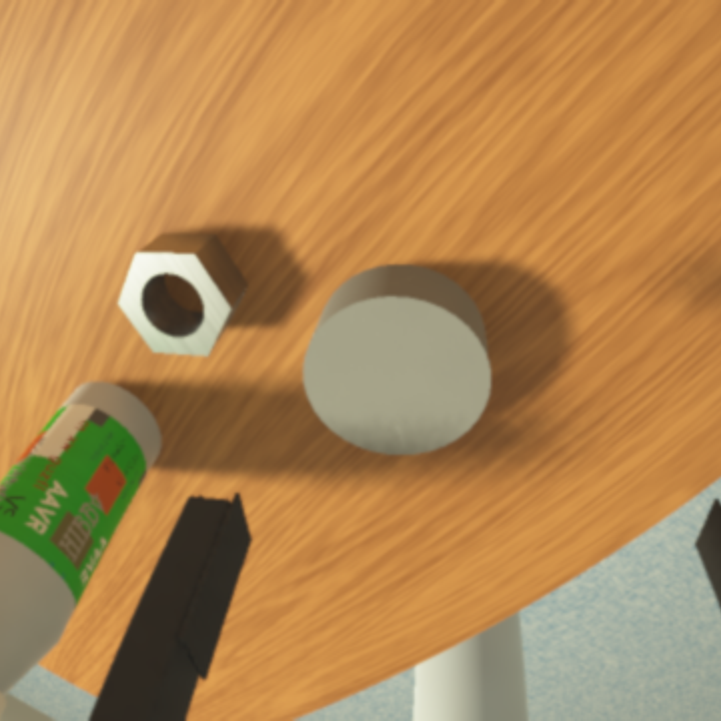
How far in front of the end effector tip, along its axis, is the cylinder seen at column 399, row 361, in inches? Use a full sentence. Projected onto the approach axis, the distance from the fingertips to the cylinder seen at column 399, row 361 comes to 2.7 in.
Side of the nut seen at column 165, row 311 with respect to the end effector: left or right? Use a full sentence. The nut seen at column 165, row 311 is positioned to the gripper's left.
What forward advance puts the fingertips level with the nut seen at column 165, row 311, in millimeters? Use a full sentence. Measured along the approach axis, the fingertips are short of the nut seen at column 165, row 311 by 83 mm.
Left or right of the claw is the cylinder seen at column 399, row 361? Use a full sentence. With the gripper as reference, the cylinder seen at column 399, row 361 sits to the left.
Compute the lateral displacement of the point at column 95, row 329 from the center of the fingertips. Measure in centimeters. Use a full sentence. The side-to-side move that centers the gripper on the point at column 95, row 329 is 12.7 cm left.
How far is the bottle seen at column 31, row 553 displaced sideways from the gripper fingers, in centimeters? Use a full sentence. The lateral move that lines the hand up with the bottle seen at column 31, row 553 is 11.7 cm left.
